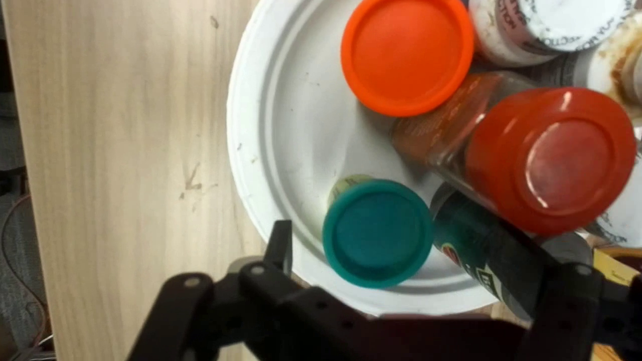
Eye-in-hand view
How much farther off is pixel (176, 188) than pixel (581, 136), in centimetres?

10.9 cm

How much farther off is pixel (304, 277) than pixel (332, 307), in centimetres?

11.7 cm

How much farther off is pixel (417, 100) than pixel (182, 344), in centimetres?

6.3 cm

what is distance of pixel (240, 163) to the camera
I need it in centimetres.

18.5 cm

